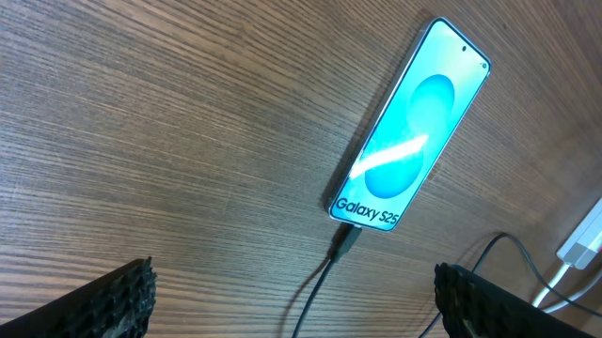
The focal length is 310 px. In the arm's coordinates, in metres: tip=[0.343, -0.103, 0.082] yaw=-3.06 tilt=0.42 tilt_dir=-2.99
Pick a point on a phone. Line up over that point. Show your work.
Phone: pixel (442, 74)
Where the gripper would land: (232, 163)
Error right in the image ≈ 0.141 m
Error up in the image ≈ 0.046 m
Image right, in the arm's axes = (cos(yaw), sin(yaw)) = (cos(-3.06), sin(-3.06)) = (-0.997, -0.082)
Image up, in the arm's axes = (-sin(yaw), cos(yaw)) = (0.082, -0.997)
Move = error right × image right + error up × image up = 0.141 × (-0.997, -0.082) + 0.046 × (0.082, -0.997) = (-0.137, -0.057) m
Goal = tip + move = (0.343, -0.103) + (-0.137, -0.057) = (0.206, -0.160) m
Length of the move = √((-0.137)² + (-0.057)²) = 0.148 m
Lined up before moving (within 0.02 m)? 0.148 ≥ 0.02, so no
